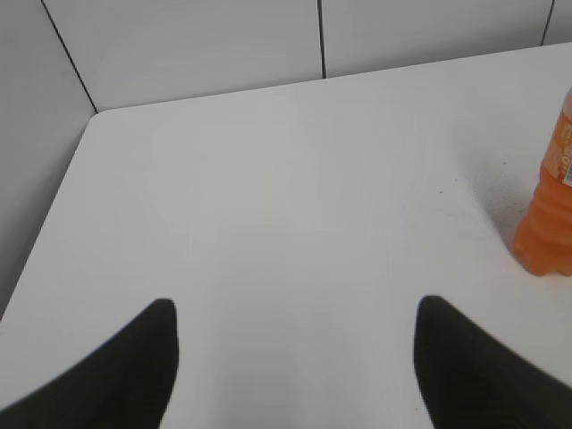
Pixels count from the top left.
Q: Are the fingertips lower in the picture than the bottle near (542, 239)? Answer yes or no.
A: Yes
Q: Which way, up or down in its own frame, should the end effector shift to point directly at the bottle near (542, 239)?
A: Down
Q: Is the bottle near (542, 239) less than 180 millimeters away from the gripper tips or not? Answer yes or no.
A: No
